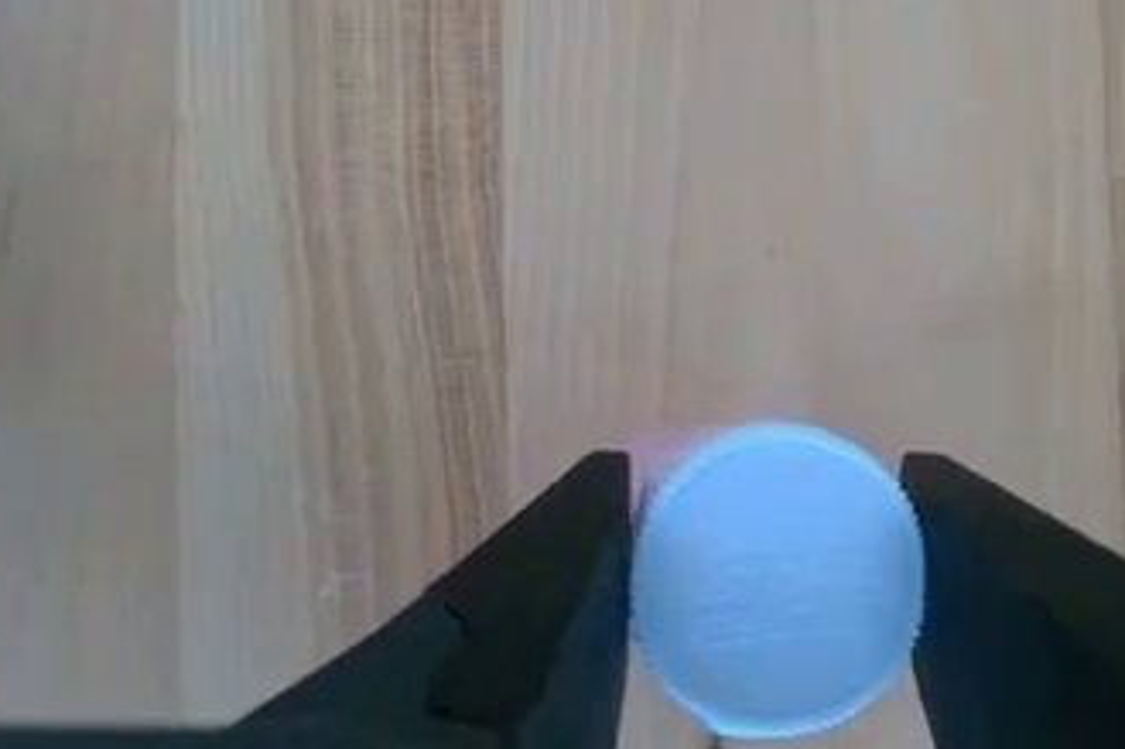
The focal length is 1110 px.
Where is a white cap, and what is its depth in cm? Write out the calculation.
Location: (781, 535)
Endpoints: (777, 425), (777, 737)
Span in pixels = 737 - 425 = 312 px
Actual span ≈ 2.7 cm
Distance from the camera = focal length * actual span / span in pixels = 1110 * 2.7 / 312 = 9.6 cm
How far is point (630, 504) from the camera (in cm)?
10.6
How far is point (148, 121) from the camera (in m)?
0.161
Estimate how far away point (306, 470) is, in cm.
15.9
